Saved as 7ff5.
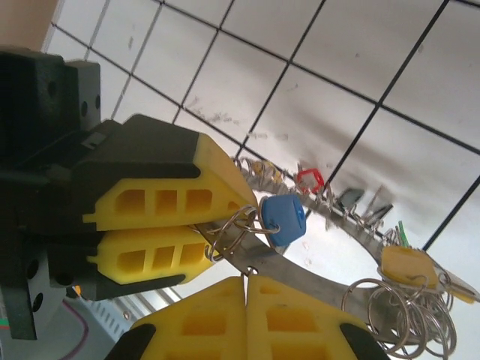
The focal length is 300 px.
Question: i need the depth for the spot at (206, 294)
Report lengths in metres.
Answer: 0.076

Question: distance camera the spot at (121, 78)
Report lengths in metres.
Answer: 0.410

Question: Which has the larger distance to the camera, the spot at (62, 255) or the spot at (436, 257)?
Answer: spot at (436, 257)

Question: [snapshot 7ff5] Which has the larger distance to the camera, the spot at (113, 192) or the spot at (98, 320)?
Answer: spot at (98, 320)

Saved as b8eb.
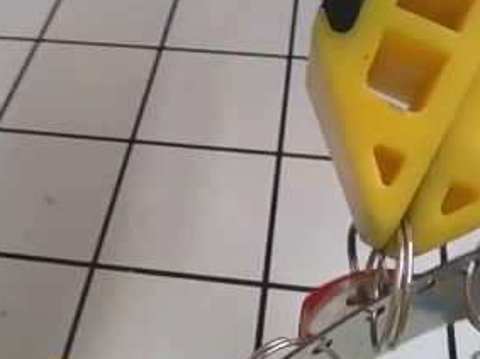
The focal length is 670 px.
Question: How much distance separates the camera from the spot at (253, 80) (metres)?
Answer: 0.492

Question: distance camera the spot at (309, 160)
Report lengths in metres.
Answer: 0.442

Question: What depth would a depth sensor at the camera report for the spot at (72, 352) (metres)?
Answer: 0.355

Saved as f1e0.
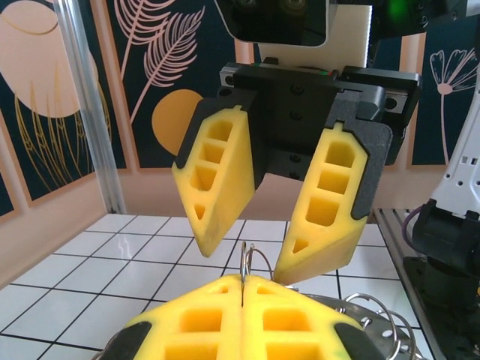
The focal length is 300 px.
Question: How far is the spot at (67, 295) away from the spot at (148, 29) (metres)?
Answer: 0.604

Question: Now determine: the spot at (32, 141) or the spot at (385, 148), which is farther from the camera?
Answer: spot at (32, 141)

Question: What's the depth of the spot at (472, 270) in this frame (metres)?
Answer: 0.356

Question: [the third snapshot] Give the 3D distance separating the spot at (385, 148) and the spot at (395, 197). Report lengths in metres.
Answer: 0.679

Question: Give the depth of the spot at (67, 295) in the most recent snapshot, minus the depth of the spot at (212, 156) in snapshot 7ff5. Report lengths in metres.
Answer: 0.402

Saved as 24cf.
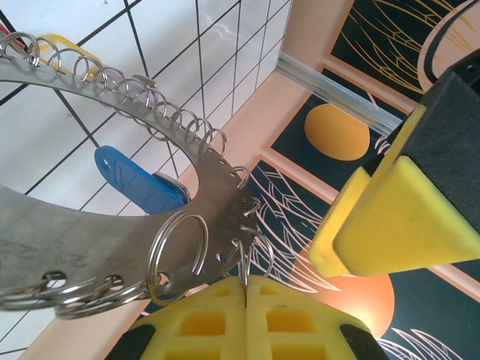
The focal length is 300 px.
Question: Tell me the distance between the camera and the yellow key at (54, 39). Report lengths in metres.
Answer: 0.236

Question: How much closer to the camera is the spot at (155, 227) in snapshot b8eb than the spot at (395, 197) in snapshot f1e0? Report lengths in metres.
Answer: 0.302

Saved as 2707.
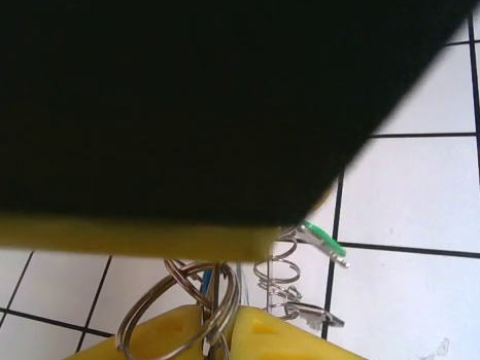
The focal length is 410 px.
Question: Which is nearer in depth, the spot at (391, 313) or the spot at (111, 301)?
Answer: spot at (391, 313)

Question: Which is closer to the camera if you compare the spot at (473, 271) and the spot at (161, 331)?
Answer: spot at (161, 331)

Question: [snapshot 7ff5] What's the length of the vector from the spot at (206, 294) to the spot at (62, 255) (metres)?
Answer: 0.059

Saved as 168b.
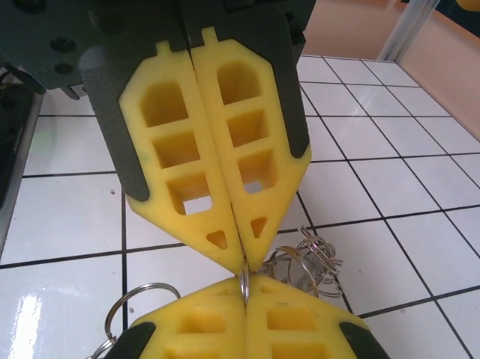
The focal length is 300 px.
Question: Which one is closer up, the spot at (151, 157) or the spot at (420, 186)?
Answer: spot at (151, 157)

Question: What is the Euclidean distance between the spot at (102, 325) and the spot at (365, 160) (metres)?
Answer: 0.381

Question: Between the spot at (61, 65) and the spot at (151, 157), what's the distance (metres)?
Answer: 0.050

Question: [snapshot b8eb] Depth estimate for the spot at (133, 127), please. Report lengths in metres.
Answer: 0.461

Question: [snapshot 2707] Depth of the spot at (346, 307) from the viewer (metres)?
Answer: 0.291

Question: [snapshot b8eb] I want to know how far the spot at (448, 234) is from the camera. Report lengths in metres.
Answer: 0.107

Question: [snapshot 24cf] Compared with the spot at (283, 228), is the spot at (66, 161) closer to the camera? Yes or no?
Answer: yes

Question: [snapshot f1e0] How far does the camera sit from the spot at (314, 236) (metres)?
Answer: 0.107

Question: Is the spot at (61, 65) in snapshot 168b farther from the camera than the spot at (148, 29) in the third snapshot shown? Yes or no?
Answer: no

